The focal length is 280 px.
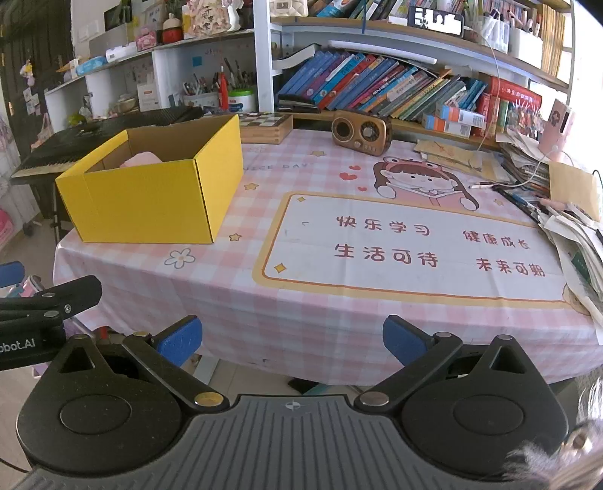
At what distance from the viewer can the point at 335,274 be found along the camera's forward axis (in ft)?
1.03

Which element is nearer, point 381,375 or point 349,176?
point 381,375

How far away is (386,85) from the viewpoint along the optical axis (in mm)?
681

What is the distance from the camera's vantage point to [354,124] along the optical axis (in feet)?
1.88

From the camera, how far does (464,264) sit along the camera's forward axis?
1.055ft

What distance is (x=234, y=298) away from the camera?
0.30 meters

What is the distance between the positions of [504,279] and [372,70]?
668mm

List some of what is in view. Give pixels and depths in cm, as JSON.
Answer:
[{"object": "books", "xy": [377, 90], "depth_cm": 69.7}, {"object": "brown radio", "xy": [361, 132], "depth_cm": 57.1}]

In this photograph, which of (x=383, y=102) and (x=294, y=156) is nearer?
(x=294, y=156)

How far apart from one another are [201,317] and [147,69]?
1.21m

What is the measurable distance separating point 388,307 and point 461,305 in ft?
0.30

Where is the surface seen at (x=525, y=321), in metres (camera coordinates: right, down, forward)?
(0.280, 0.085, 0.243)

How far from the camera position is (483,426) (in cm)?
3.9

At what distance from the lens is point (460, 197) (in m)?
0.46

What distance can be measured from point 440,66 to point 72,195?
3.183 ft

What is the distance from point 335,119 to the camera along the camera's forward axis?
1.972ft

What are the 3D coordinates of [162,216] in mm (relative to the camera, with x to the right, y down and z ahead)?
(-164, -43, 330)

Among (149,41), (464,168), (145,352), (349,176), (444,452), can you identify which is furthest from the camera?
(149,41)
